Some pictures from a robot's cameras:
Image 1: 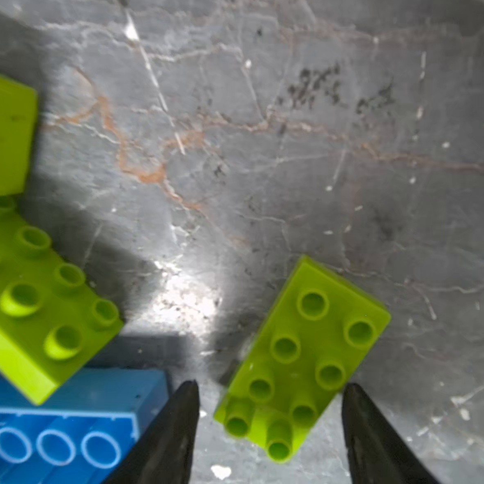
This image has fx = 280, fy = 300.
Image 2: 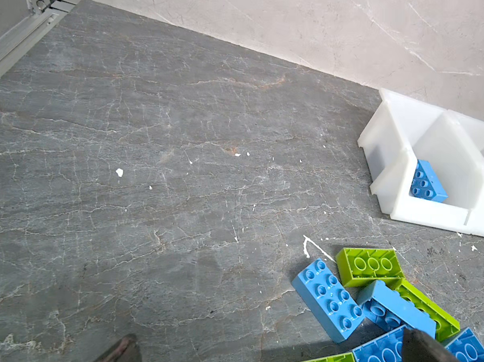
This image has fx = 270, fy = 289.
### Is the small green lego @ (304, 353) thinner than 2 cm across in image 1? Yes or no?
no

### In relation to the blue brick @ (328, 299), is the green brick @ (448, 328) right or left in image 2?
right

